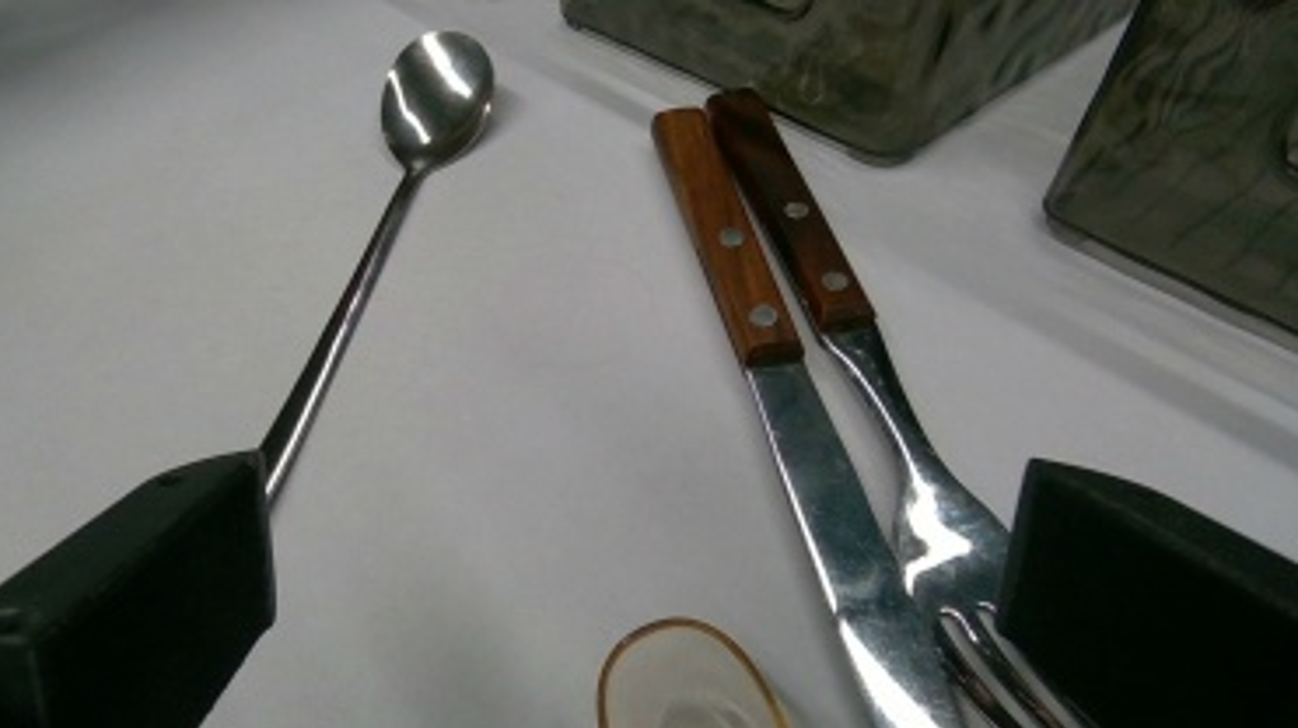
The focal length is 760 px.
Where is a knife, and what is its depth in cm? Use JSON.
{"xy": [879, 621], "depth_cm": 12.7}
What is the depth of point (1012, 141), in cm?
20.8
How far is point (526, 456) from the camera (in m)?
0.159
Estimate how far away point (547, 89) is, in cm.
25.3
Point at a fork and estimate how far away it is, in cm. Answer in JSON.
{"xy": [949, 537], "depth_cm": 13.5}
